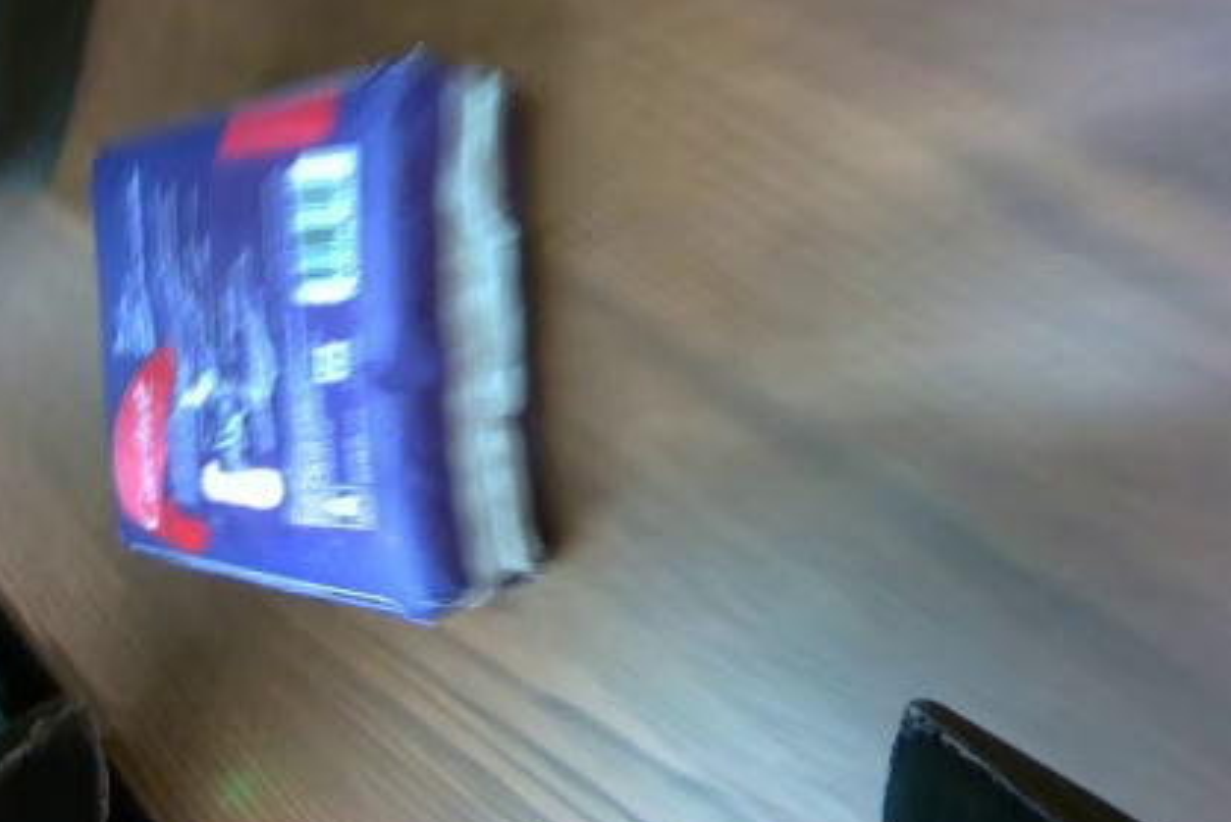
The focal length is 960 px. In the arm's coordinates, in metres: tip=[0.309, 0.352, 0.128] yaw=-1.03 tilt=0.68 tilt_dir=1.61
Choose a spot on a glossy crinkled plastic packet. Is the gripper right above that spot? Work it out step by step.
Glossy crinkled plastic packet: at (310, 269)
Where the gripper would land: (862, 502)
Offset right in the picture ≈ -0.111 m
Offset up in the picture ≈ 0.049 m
Picture right, in the arm's axes = (cos(yaw), sin(yaw)) = (cos(-1.03), sin(-1.03)) = (0.515, -0.857)
Picture up, in the arm's axes = (-sin(yaw), cos(yaw)) = (0.857, 0.515)
Move = offset right · picture right + offset up · picture up = -0.111 · (0.515, -0.857) + 0.049 · (0.857, 0.515) = (-0.015, 0.120) m
Target = tip + move = (0.309, 0.352) + (-0.015, 0.120) = (0.294, 0.472) m
Length of the move = √((-0.015)² + 0.120²) = 0.121 m
Lined up (within 0.02 m)? 0.121 ≥ 0.02, so no
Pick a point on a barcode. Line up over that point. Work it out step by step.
Barcode: at (325, 172)
Where the gripper would land: (862, 502)
Offset right in the picture ≈ -0.105 m
Offset up in the picture ≈ 0.071 m
Picture right, in the arm's axes = (cos(yaw), sin(yaw)) = (cos(-1.03), sin(-1.03)) = (0.515, -0.857)
Picture up, in the arm's axes = (-sin(yaw), cos(yaw)) = (0.857, 0.515)
Move = offset right · picture right + offset up · picture up = -0.105 · (0.515, -0.857) + 0.071 · (0.857, 0.515) = (0.007, 0.127) m
Target = tip + move = (0.309, 0.352) + (0.007, 0.127) = (0.316, 0.479) m
Length of the move = √(0.007² + 0.127²) = 0.127 m
Lined up to begin with (within 0.02 m)? 0.127 ≥ 0.02, so no
